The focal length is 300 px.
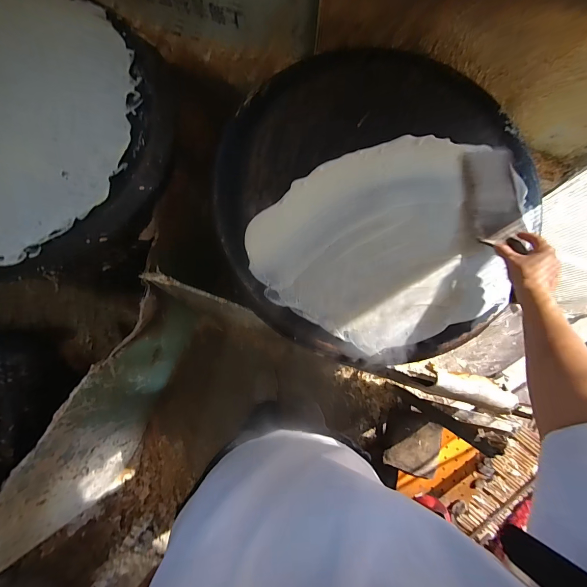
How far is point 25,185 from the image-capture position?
546 mm

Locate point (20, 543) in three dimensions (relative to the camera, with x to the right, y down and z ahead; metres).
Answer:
(-0.625, 0.572, 0.693)

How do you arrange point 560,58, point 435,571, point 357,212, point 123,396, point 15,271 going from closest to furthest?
point 435,571 < point 357,212 < point 560,58 < point 123,396 < point 15,271

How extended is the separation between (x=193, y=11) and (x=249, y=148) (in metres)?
0.51

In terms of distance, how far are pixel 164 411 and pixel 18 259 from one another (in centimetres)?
84.1

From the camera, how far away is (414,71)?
63.0cm

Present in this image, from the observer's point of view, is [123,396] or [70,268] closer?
[70,268]

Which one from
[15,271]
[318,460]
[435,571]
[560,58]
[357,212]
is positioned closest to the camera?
[435,571]

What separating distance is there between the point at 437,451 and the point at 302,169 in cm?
99.1

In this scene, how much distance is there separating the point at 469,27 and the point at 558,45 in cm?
18.1

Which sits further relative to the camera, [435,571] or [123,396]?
[123,396]

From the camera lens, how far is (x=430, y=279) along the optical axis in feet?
1.81

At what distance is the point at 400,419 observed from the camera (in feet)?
3.33

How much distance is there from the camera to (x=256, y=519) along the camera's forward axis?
0.25 m

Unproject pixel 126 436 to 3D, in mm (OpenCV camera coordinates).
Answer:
(-565, 484, 1027)

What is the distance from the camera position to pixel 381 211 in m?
0.56

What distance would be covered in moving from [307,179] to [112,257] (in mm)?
478

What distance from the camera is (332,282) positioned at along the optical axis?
55.3cm

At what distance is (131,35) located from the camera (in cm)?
60.6

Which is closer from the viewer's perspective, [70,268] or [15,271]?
[70,268]

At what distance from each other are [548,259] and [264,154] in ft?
1.65

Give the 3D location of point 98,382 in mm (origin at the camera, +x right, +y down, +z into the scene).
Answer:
(-475, 218, 740)

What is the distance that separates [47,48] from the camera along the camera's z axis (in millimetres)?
576
